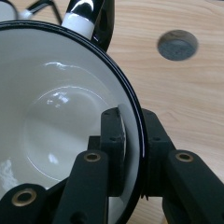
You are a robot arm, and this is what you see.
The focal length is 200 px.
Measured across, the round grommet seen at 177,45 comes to 49 millimetres.
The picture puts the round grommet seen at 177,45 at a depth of 256 millimetres.
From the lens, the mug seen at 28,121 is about 137 millimetres away.
